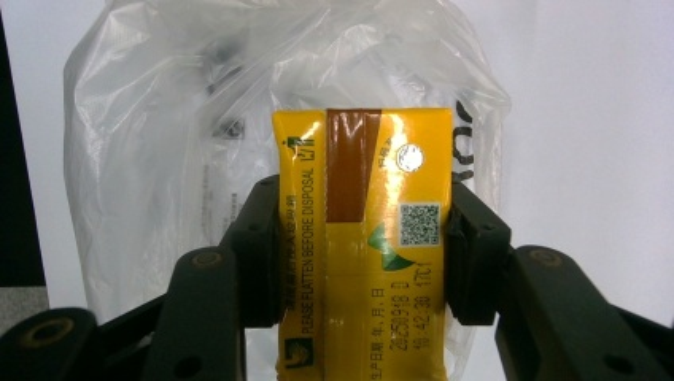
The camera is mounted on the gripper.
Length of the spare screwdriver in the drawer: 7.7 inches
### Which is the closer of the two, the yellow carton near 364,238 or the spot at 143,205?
the yellow carton near 364,238

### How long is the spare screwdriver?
The spare screwdriver is 7.7 inches long.

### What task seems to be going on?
A gripper seems to be picking up a drink carton and moving it over or into a plastic bag.

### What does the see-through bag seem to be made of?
It seems to be made of thin, clear plastic.

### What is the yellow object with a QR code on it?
It looks like a drink carton.

